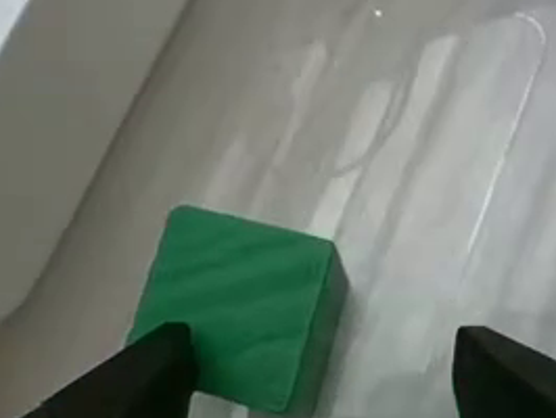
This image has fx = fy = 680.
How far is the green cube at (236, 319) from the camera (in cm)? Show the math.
Actual size ≈ 2.8 cm
Opposite edges: (215, 394), (263, 225)
Size in the image = √((263 − 215)² + (394 − 225)²) = 176 px
Distance from the camera = focal length × actual size / size in the image = 680 × 2.8 / 176 = 10.8 cm
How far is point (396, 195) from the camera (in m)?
0.134
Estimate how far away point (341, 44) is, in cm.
14.4
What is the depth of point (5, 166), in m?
0.124
